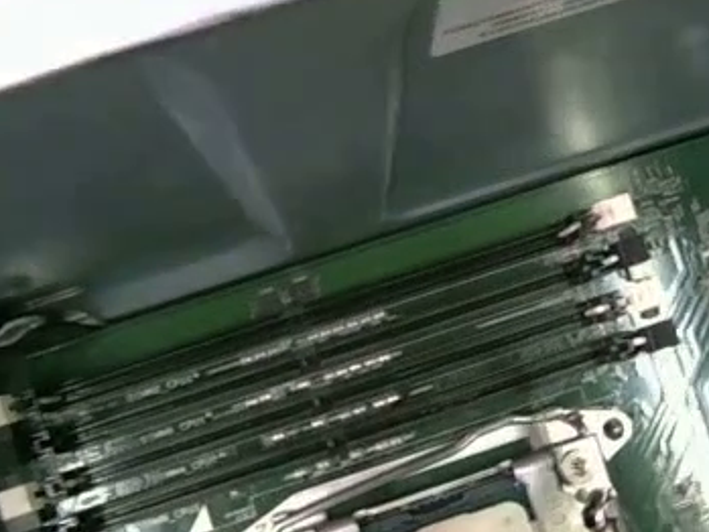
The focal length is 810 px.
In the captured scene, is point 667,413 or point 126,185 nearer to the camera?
point 126,185

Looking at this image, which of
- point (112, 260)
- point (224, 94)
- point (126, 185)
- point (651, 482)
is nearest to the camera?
point (224, 94)

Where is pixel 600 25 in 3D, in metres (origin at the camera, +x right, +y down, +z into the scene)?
(0.033, -0.033, 0.111)

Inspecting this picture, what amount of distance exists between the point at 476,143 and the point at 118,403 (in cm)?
10.7

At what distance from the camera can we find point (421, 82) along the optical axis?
11.2 centimetres

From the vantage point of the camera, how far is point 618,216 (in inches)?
7.35

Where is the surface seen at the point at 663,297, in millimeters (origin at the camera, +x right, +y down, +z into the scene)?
(72, 7, 184)

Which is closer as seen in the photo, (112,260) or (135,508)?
(112,260)

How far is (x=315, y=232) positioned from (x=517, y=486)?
0.08m

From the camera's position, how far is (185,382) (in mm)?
198

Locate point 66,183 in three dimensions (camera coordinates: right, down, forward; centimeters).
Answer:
(-3.8, -1.1, 10.9)

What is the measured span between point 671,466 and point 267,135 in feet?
0.46

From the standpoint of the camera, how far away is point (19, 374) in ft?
0.66

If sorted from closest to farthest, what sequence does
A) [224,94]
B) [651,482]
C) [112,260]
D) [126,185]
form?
[224,94]
[126,185]
[112,260]
[651,482]

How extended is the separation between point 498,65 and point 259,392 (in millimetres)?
110

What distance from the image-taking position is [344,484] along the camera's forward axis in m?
0.19

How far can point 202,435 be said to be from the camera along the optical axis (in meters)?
0.20

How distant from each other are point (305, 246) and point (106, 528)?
0.08 metres

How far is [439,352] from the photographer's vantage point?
0.648ft

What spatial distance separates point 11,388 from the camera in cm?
19.9

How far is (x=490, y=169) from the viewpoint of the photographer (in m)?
0.18

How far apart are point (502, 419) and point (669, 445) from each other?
0.142 ft

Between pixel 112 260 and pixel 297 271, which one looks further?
pixel 297 271
